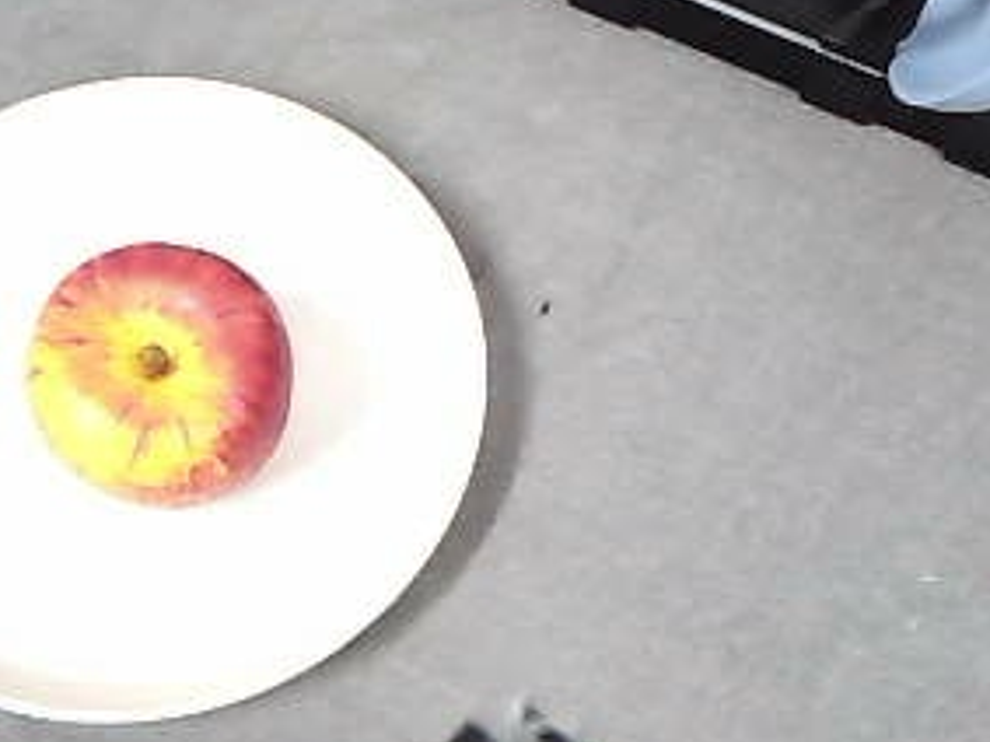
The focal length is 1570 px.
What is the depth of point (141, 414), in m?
0.408
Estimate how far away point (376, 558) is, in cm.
44.8
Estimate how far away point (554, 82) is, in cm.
51.7
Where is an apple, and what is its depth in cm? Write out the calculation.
Position in the image: (159, 344)
Endpoints: (33, 348), (287, 399)
Span in pixels = √((287 − 33)² + (399 − 348)²) = 259 px
Real span ≈ 6.6 cm
Depth = focal length × real span / span in pixels = 1570 × 6.6 / 259 = 40.0 cm
